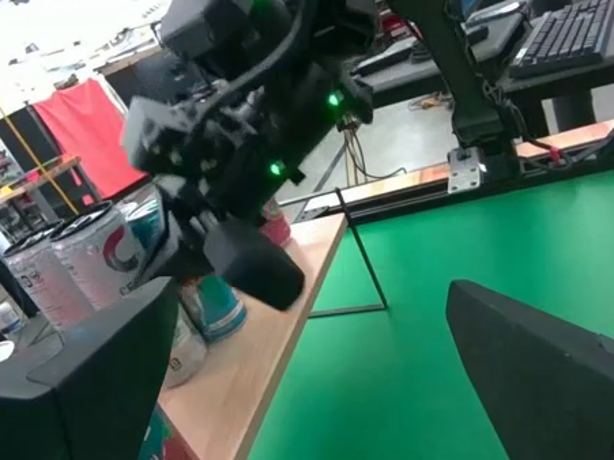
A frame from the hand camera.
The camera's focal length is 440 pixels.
In pixel coordinates where y counts downward from the top row, which of the white can near column 95, row 245 or the slim can near column 189, row 346 has the larger y value?
the slim can

From the camera's view, does putting your hand on the right side of the white can near column 95, row 245 and pushing move the white can near column 95, row 245 toward the slim can near column 189, row 346?
no

If a detector's box for the white can near column 95, row 245 landed squarely on the slim can near column 189, row 346, is the box displaced to the left or right of where it belongs?
right

